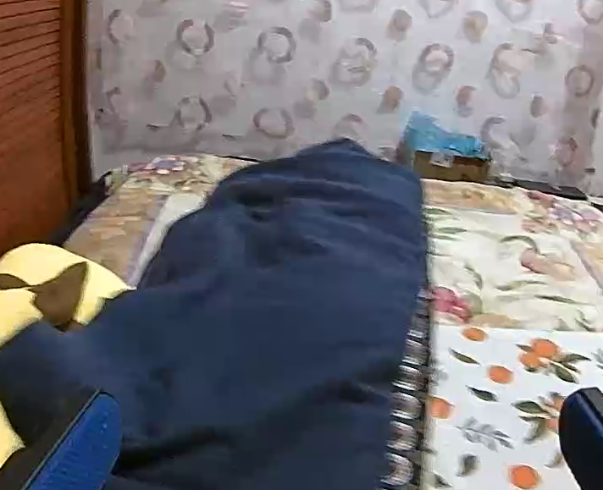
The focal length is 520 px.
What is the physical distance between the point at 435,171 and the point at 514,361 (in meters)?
1.63

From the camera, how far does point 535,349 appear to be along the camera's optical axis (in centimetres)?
39.0

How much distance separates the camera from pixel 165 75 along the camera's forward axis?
79.36 inches

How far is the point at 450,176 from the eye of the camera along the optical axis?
192.8cm

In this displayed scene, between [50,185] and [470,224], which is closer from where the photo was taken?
[50,185]

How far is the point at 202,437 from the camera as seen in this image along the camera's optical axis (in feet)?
0.57

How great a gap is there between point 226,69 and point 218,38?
133mm

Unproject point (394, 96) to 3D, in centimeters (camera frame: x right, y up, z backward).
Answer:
(37.2, 60.5, -205.1)

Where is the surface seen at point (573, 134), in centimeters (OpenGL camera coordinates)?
(119.6, 49.7, -205.1)

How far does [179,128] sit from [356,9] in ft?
2.86

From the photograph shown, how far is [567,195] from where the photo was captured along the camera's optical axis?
2.05 metres

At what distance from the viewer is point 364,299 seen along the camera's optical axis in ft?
0.78

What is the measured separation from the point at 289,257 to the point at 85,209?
1.03 m

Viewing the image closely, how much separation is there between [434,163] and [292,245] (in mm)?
1766

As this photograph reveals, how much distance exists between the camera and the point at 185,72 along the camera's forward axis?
201.0 cm

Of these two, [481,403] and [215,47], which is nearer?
[481,403]

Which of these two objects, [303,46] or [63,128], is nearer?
[63,128]

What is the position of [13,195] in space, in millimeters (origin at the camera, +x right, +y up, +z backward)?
(-548, 93, -880)

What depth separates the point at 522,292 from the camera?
99.8 centimetres

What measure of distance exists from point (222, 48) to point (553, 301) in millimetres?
1573

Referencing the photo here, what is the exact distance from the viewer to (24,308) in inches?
17.13

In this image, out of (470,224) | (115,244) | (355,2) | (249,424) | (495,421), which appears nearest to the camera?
(249,424)

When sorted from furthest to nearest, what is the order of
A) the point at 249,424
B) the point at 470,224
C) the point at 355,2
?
1. the point at 355,2
2. the point at 470,224
3. the point at 249,424
